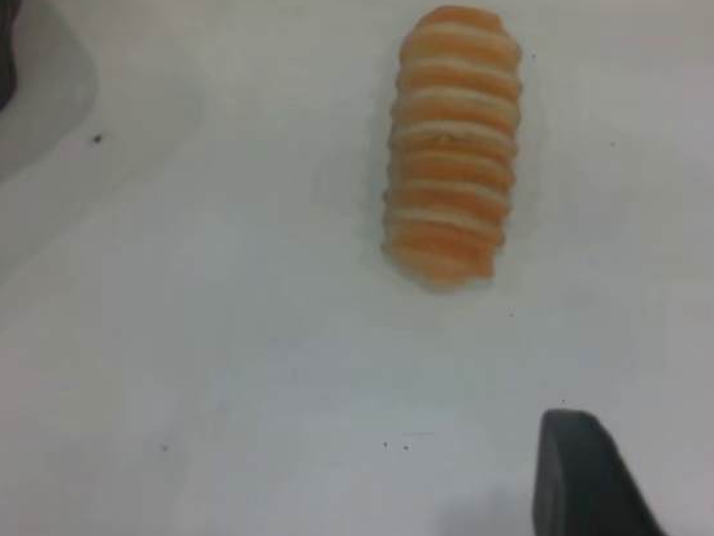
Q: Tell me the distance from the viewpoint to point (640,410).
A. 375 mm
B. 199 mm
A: A.
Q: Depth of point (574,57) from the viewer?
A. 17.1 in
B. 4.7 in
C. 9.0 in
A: A.
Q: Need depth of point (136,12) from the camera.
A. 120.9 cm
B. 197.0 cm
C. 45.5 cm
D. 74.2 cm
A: C.
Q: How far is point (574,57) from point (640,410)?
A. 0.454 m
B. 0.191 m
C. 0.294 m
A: B.
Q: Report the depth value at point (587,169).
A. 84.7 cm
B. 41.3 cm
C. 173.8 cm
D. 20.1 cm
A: B.
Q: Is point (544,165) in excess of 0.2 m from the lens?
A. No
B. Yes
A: B.
